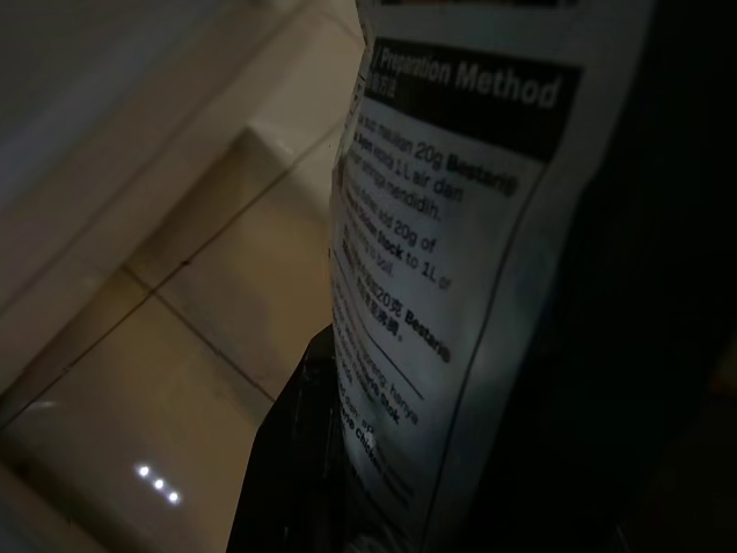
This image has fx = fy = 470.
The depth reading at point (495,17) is 49 mm.
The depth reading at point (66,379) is 577 mm.
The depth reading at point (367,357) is 61 mm.
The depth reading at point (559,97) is 45 mm.
